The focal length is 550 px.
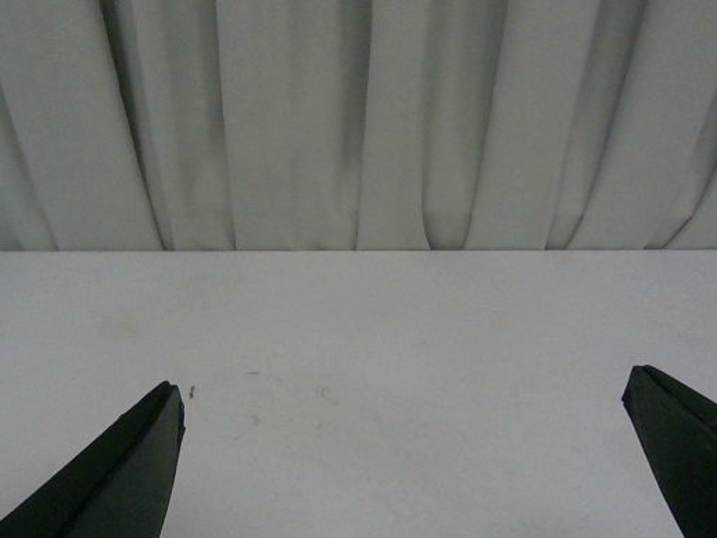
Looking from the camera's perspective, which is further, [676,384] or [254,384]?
[254,384]

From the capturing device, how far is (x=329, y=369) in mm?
486

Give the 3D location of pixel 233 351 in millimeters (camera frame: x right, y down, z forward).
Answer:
(-115, 76, 505)

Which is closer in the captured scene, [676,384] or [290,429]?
[676,384]

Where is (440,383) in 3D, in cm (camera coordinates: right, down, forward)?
(6.9, 9.7, 47.4)

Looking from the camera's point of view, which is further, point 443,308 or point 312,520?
point 443,308

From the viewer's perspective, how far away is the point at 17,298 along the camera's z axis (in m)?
0.577

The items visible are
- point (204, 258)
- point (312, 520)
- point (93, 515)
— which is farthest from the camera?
point (204, 258)

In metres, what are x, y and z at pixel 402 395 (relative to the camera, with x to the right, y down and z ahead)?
(0.036, 0.105, 0.460)

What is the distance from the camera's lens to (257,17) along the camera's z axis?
1.596 ft

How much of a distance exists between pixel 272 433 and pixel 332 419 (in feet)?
0.156

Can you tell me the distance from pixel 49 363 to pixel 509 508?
1.317 feet

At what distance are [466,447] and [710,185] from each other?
0.419m

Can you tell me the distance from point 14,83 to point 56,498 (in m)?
0.562

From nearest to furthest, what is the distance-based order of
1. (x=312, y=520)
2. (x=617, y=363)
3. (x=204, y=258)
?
1. (x=312, y=520)
2. (x=617, y=363)
3. (x=204, y=258)

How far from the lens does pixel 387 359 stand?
501 mm

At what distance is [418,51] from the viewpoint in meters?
0.509

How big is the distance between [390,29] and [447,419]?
13.47 inches

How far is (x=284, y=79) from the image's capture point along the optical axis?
1.710 feet

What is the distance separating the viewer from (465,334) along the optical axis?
54.5 cm

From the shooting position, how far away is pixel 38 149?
1.787ft

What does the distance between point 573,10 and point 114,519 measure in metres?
0.545

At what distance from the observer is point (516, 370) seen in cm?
49.3
